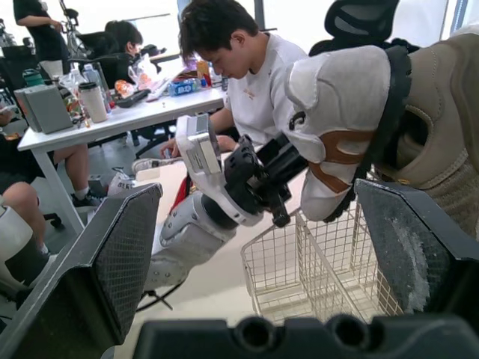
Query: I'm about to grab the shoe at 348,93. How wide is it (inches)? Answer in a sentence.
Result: The shoe at 348,93 is roughly 2.7 inches across.
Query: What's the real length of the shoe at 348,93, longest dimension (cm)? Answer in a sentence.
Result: In real life, the shoe at 348,93 is about 11.5 centimetres long.
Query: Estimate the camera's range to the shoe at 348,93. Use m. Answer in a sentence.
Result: The shoe at 348,93 has a depth from the camera of 0.170 metres.
